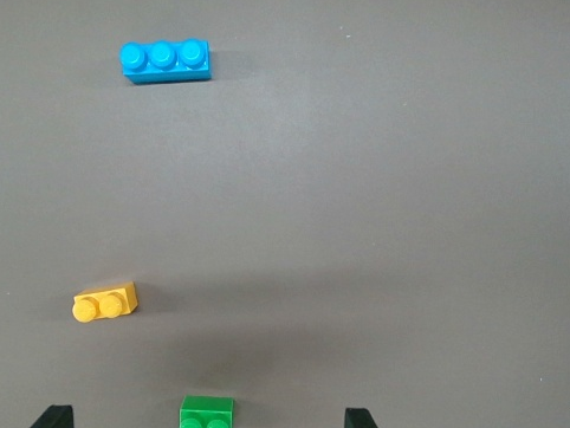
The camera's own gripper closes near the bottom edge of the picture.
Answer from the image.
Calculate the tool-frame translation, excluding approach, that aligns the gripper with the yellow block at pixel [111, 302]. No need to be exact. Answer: Aligning the claw with the yellow block at pixel [111, 302] in gripper coordinates takes 14cm to the left and 3cm down.
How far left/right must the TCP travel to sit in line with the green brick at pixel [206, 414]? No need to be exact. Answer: 3cm to the left to line up with the green brick at pixel [206, 414].
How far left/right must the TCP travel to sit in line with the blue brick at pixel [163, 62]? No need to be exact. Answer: 7cm to the left to line up with the blue brick at pixel [163, 62].
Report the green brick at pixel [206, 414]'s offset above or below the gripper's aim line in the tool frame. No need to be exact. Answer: The TCP, moving up or down in the end effector's frame to center on the green brick at pixel [206, 414], needs to go 17cm down.
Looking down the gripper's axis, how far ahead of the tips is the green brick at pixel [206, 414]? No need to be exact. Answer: 37cm in the pointing direction.
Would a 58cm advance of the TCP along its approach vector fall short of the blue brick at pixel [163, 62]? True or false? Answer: false
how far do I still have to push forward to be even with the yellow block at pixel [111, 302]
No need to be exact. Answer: 36cm ahead.
